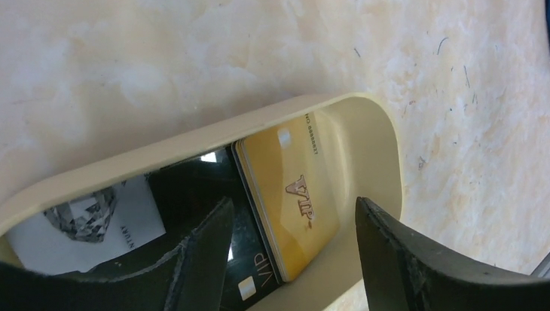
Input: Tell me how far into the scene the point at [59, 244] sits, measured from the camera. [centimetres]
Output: 12.0 centimetres
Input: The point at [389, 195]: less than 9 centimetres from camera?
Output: Nope
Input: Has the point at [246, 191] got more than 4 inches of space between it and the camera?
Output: Yep
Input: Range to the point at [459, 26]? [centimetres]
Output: 27.6 centimetres
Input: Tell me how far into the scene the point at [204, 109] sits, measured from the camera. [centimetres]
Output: 15.7 centimetres
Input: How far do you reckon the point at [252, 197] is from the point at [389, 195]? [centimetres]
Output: 9.4 centimetres
